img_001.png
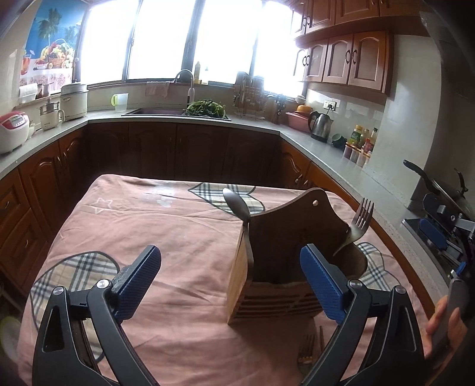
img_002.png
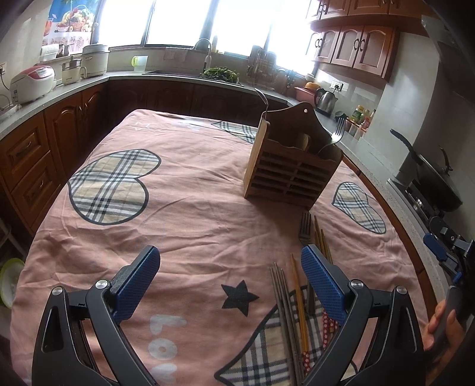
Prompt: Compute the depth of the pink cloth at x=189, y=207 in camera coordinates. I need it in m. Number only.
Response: 0.273

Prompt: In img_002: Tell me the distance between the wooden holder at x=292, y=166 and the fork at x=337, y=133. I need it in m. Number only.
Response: 0.122

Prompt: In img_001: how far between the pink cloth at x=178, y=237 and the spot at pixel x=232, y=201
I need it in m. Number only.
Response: 0.208

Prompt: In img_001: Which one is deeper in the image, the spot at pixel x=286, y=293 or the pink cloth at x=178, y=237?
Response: pink cloth at x=178, y=237

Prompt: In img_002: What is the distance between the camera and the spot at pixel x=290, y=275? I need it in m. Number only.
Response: 0.224

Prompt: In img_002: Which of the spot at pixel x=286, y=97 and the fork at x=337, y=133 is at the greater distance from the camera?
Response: spot at pixel x=286, y=97

